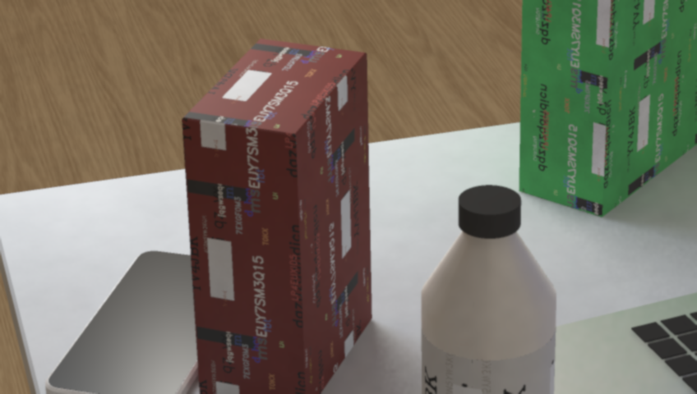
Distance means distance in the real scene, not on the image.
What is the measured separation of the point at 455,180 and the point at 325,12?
6.724ft

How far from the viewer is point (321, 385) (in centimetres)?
118.7

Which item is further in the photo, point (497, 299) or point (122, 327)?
point (122, 327)

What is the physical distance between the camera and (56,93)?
3192 millimetres

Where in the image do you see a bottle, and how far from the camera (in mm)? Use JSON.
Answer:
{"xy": [488, 306], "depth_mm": 1018}

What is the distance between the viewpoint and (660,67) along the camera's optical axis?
1.37m

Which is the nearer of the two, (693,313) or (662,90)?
(693,313)

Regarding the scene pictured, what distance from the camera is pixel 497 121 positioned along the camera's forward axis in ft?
10.09

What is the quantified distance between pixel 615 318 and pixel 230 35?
218.3cm

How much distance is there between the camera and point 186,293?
127.2 cm

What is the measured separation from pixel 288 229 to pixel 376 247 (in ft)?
0.72

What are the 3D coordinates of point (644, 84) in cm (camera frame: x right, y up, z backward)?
(18.6, 7.1, -135.6)

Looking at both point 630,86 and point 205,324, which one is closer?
point 205,324

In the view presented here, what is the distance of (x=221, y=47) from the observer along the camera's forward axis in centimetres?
332.5

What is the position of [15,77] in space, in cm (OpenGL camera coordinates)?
(-50.2, 18.0, -324.3)

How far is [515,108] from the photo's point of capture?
10.209 feet

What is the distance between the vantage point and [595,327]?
1.22 metres

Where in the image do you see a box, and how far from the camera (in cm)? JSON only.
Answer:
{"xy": [279, 218], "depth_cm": 111.7}

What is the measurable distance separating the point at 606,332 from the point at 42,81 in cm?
211.6
